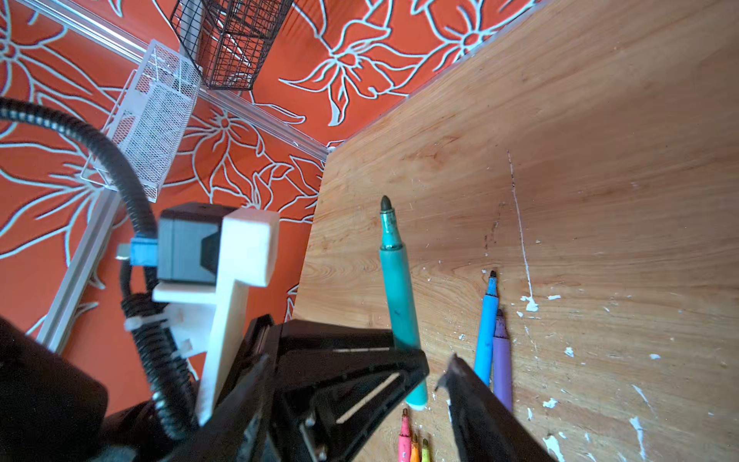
Operator: With y measured upward from the image's bottom edge, is the y of the pink pen near (404, 443) greater than the y of the green pen near (393, 255)?
Robot: no
Operator: Applying a synthetic depth-of-field filter focused right near the lens, which would lose less detail, the green pen near (393, 255) or the blue pen near (483, 355)?
Robot: the green pen
Operator: From the camera's view, which side of the gripper is the pink pen near (404, 443) not on, right or left?
Robot: left
